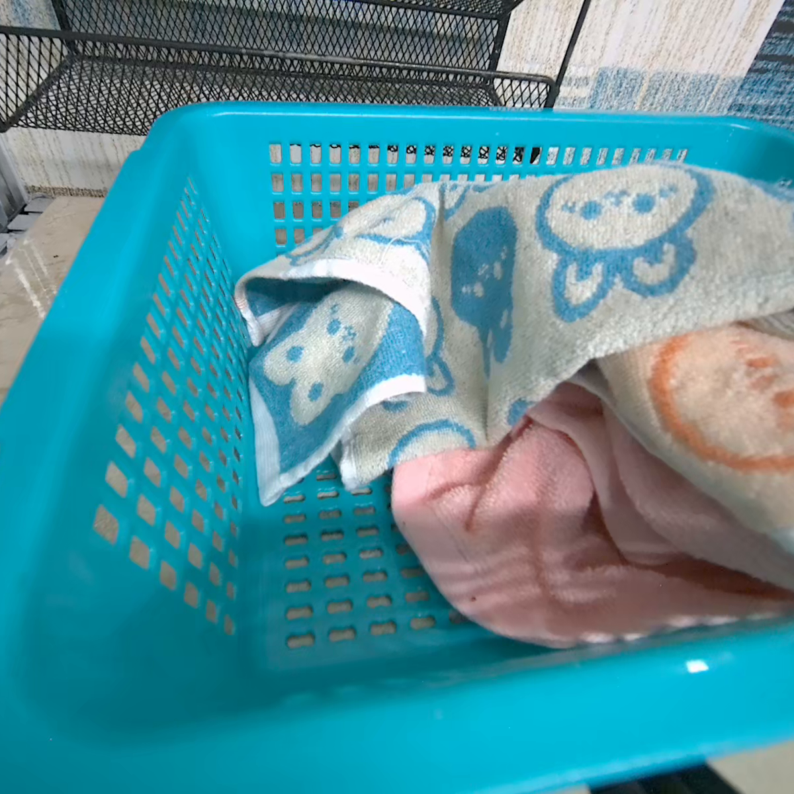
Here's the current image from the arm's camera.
Input: Which way should the wrist camera pan, left or right, to bring the teal basket at pixel (171, 635) to the middle of the image?
Options: right | left
Output: left
Input: Suppose the cloth at pixel (542, 555) and a cup placed at the exact middle of the image trade positions. Which way does the cup travel, left or right?
Options: right | left
Output: right
